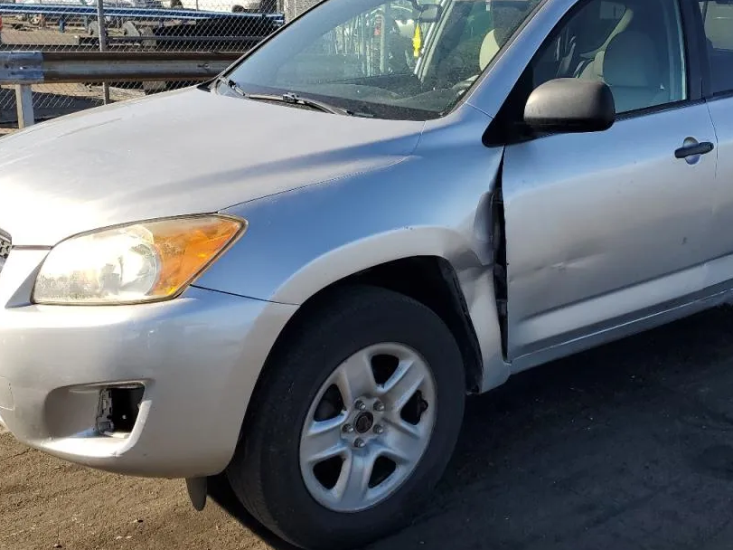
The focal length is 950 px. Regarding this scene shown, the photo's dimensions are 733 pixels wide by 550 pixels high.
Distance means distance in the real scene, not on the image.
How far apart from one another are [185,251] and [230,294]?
17 centimetres

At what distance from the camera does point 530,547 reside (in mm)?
3057

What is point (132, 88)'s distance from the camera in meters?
12.8

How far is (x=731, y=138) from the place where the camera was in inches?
153

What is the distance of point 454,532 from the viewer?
10.3 feet

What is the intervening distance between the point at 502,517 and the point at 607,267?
1006mm

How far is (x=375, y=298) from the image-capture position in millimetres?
2890

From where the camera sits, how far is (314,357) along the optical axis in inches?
109

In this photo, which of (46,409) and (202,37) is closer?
(46,409)

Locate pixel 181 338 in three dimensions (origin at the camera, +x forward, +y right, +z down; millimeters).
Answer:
(2551, -487, 167)

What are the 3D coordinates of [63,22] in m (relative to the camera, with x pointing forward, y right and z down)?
(15.91, -5.00, -4.19)

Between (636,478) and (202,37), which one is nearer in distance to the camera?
(636,478)

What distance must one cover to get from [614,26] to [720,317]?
2210 millimetres

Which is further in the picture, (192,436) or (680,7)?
(680,7)

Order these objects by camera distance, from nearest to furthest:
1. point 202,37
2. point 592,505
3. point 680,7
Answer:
1. point 592,505
2. point 680,7
3. point 202,37

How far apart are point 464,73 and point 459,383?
112 cm

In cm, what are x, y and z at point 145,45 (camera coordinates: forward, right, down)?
(1592, -368, -382)

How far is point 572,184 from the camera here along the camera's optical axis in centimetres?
332

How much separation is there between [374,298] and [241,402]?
20.2 inches

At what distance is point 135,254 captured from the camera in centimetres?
263

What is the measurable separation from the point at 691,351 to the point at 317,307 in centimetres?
261

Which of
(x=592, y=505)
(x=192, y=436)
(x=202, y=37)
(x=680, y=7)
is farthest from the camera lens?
(x=202, y=37)

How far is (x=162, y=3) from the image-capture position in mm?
26019
